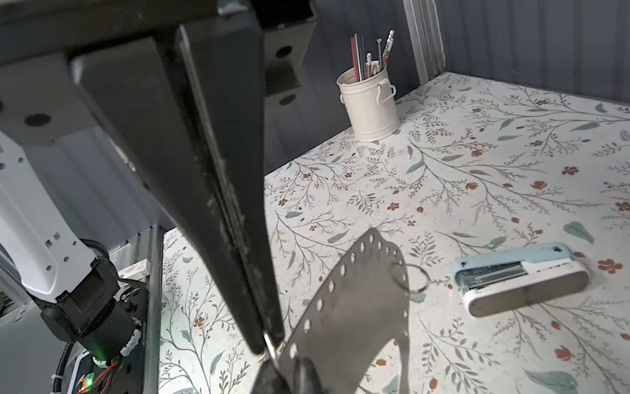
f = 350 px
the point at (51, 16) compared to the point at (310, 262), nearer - the point at (51, 16)
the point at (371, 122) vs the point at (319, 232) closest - the point at (319, 232)
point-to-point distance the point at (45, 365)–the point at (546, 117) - 84.1 centimetres
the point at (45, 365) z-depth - 51.8 centimetres
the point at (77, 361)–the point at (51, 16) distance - 58.6 centimetres
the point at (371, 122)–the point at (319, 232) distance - 24.5 centimetres
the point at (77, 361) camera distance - 50.2 centimetres
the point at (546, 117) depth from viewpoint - 54.5 centimetres
